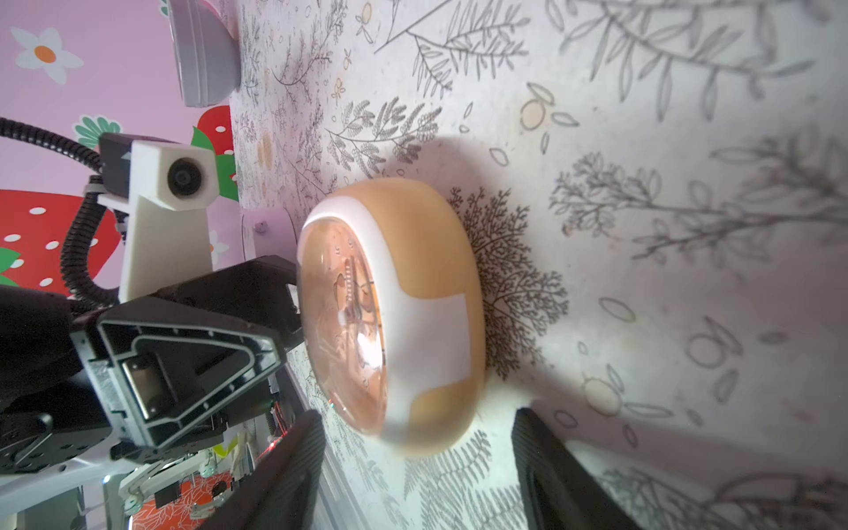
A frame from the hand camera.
To get my fingers lined up with the alarm clock, which way and how far do I move sideways? A rough figure will do.
Answer: left by 9 mm
End effector frame, image vertical: up or down toward the alarm clock?
Answer: up
